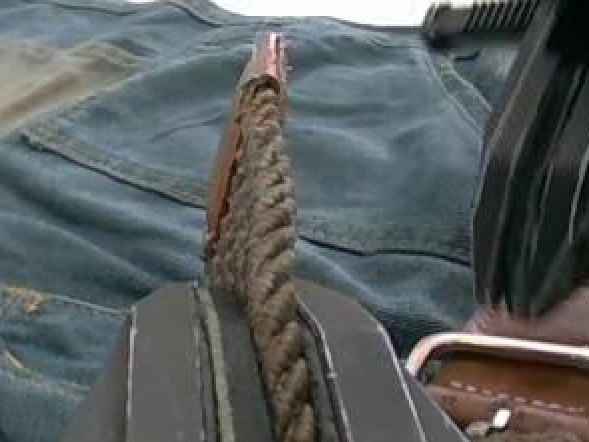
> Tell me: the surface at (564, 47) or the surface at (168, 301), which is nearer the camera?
surface at (168, 301)
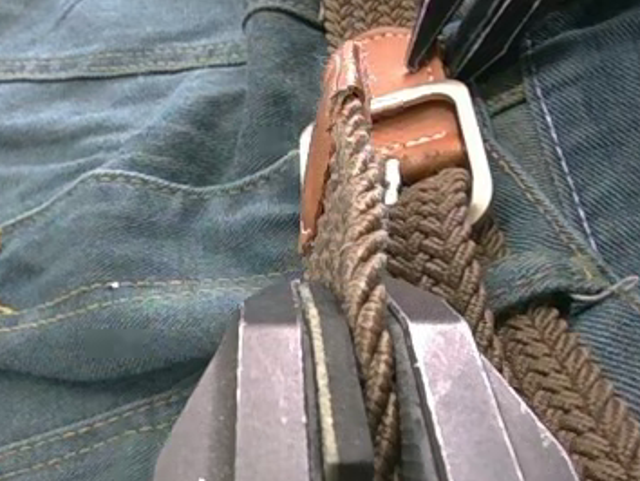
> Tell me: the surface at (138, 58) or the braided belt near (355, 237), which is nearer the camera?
braided belt near (355, 237)
